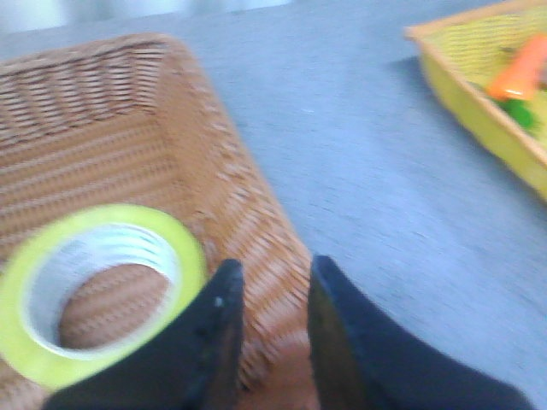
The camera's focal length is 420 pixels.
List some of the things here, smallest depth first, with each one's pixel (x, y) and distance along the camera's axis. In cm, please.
- green tape roll: [39, 278], 23.3 cm
- brown wicker basket: [136, 119], 36.8 cm
- green plastic object: [516, 108], 39.1 cm
- orange plastic object: [521, 79], 41.3 cm
- yellow basket: [461, 54], 44.7 cm

